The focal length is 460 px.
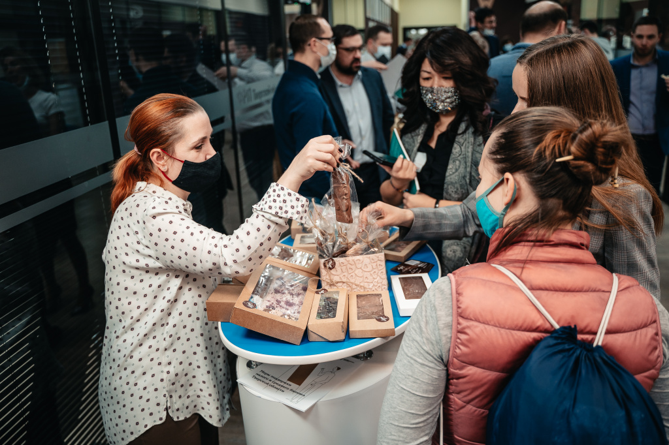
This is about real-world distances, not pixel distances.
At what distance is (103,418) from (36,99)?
128cm

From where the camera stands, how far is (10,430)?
1.76m

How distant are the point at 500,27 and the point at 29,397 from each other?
59.1 ft

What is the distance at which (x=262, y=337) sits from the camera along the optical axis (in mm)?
1586

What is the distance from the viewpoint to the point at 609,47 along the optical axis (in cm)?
593

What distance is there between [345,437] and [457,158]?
1491 millimetres

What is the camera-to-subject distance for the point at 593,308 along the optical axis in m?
0.96

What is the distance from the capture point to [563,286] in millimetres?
974

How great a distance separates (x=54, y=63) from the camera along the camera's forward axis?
6.44ft

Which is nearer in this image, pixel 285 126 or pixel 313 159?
pixel 313 159

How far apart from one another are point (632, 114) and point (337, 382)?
4.53 m

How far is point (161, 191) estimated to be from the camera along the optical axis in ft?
5.15

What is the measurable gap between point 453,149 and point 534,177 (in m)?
1.48

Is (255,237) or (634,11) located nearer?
(255,237)

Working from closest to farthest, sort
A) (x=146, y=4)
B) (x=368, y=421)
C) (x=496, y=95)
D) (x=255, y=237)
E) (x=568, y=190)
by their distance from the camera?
(x=568, y=190) < (x=255, y=237) < (x=368, y=421) < (x=146, y=4) < (x=496, y=95)

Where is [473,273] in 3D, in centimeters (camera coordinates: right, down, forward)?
(31, 11, 101)

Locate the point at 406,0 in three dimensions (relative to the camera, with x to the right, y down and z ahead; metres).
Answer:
(3.38, -10.41, 21.66)

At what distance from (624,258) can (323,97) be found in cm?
281

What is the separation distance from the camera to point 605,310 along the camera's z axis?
0.96 m

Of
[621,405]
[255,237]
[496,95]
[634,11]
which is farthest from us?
[634,11]

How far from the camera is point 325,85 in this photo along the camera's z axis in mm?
3875

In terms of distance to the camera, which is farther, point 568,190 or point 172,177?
point 172,177

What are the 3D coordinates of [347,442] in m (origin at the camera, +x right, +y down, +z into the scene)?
(0.05, 0.81, 1.71)
